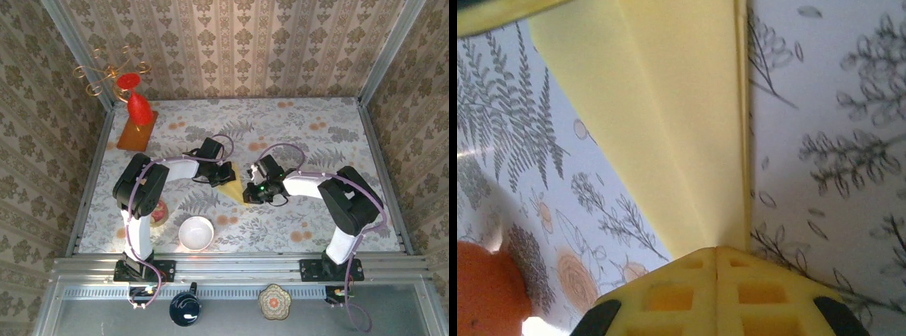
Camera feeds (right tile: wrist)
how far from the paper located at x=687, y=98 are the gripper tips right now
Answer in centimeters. 5.0
